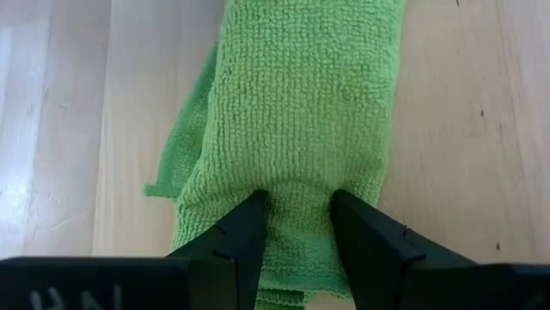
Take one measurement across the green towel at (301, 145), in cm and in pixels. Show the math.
True size ≈ 8.3 cm
Edges: (182, 110), (385, 170)
Size in pixels = √((385 − 182)² + (170 − 110)²) = 212 px
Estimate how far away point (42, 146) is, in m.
0.13
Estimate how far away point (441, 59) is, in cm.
10.1
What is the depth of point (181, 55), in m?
0.12
